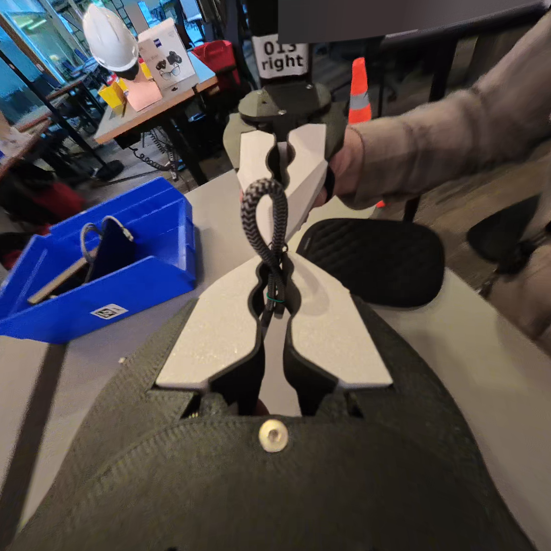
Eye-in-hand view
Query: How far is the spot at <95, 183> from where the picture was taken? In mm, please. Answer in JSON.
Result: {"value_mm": 3112}
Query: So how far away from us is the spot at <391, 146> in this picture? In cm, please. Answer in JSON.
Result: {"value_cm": 26.8}
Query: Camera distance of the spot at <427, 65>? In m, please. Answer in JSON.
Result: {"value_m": 2.072}
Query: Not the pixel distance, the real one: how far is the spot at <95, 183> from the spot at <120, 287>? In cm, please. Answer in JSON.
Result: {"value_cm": 376.5}
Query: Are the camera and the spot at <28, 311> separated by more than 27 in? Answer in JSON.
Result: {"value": false}
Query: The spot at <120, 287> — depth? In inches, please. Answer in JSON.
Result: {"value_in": 12.8}
